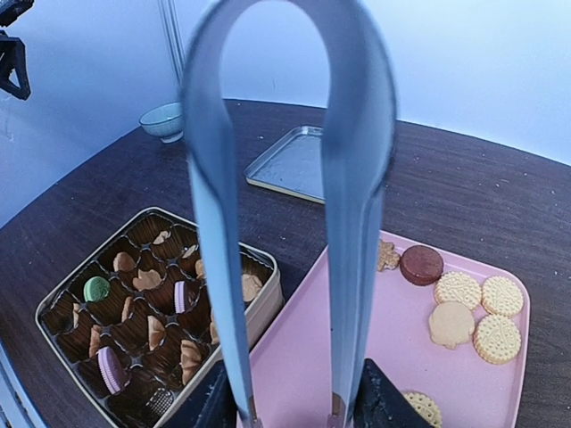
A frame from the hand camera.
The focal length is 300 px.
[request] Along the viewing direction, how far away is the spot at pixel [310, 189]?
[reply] 40.5 cm
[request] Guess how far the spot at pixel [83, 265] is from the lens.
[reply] 25.3 cm
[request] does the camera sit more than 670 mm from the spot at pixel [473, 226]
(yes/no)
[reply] no
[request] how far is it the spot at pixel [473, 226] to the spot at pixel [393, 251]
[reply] 12.9 cm
